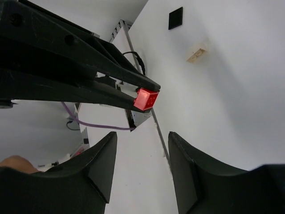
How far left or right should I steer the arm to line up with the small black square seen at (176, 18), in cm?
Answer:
right 9.2cm
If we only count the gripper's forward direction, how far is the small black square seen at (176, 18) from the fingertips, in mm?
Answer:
~421mm
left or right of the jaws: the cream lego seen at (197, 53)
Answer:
right
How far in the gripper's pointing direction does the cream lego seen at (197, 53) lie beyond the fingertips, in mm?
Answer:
~279mm
